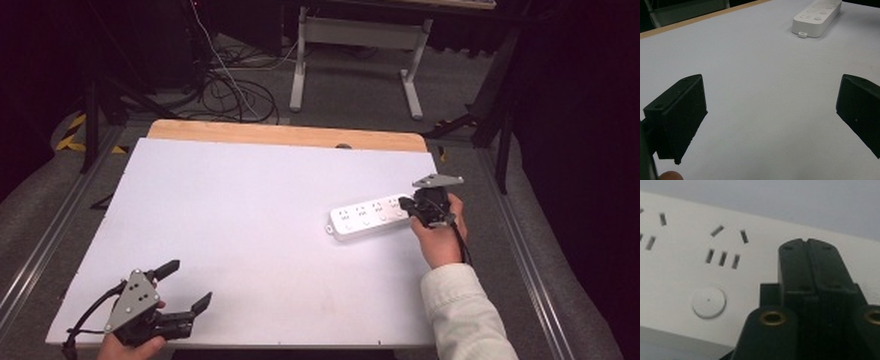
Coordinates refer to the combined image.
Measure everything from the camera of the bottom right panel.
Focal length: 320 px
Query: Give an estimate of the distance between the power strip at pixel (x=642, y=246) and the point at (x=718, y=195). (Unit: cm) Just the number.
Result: 7.1
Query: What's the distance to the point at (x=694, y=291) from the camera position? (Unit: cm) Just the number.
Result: 14.3
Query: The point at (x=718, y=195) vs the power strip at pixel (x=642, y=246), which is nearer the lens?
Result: power strip at pixel (x=642, y=246)
